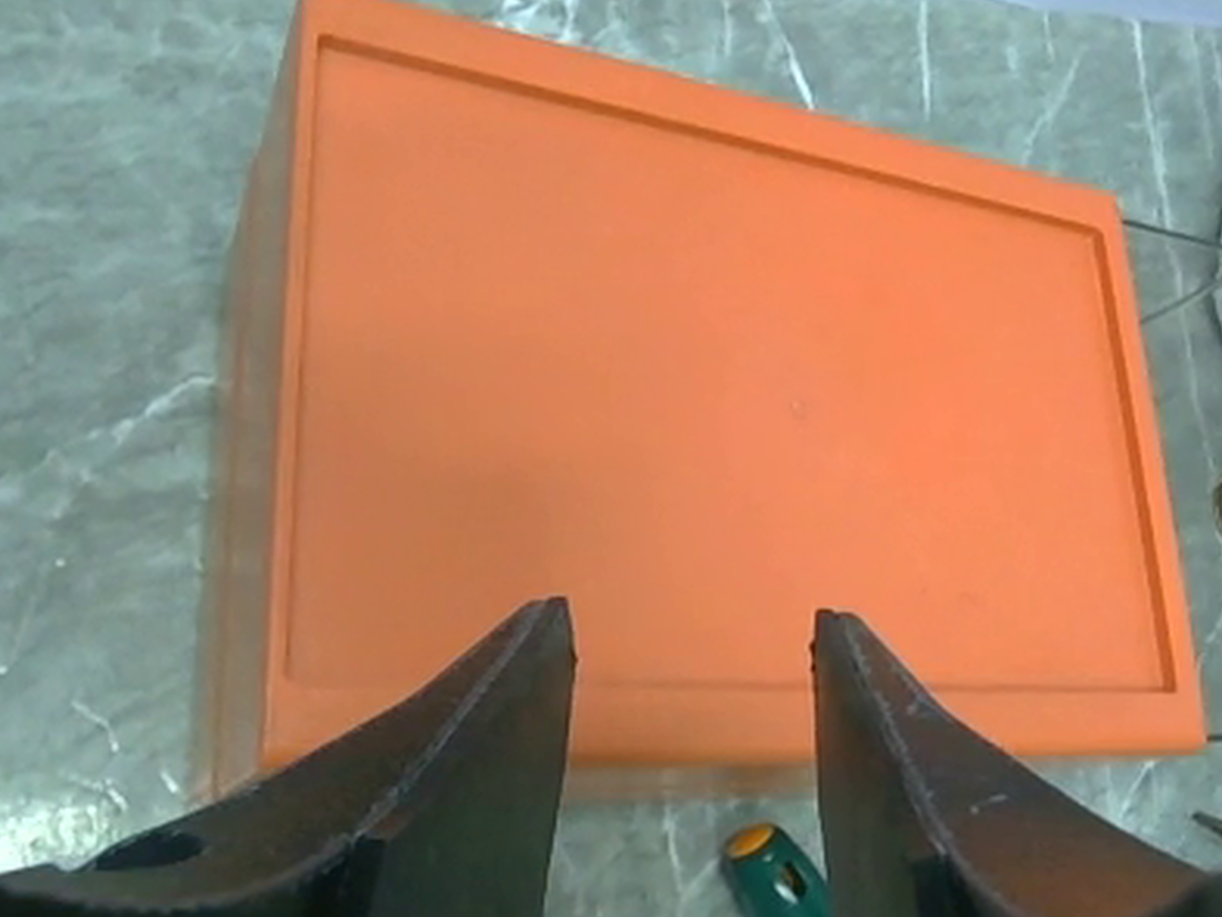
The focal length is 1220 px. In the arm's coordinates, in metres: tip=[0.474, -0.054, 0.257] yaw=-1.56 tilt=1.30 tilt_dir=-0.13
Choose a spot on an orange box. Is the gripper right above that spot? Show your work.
Orange box: pixel (676, 355)
Going straight down, the gripper lands at: (332, 827)
Gap right in the picture ≈ 0.037 m
Gap up in the picture ≈ 0.091 m
Picture right, in the arm's axes = (cos(yaw), sin(yaw)) = (cos(-1.56), sin(-1.56)) = (0.011, -1.000)
Picture up, in the arm's axes = (-sin(yaw), cos(yaw)) = (1.000, 0.011)
Move = gap right · picture right + gap up · picture up = 0.037 · (0.011, -1.000) + 0.091 · (1.000, 0.011) = (0.091, -0.036) m
New position = tip + move = (0.474, -0.054) + (0.091, -0.036) = (0.565, -0.090) m
Length of the move = √(0.091² + (-0.036)²) = 0.098 m
Lined up (within 0.02 m)? 0.098 ≥ 0.02, so no
